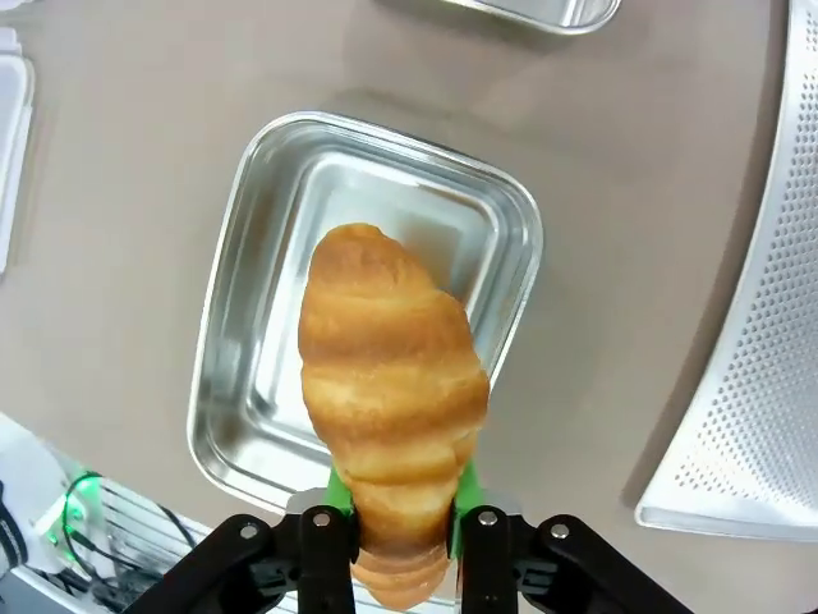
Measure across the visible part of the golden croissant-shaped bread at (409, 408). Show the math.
Actual span ≈ 4.4 cm
Endpoints: (316, 432), (488, 389)
Span in pixels = √((488 − 316)² + (432 − 389)²) = 177 px
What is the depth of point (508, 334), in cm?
18.1
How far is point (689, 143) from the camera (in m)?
0.205
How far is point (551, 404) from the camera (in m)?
0.251
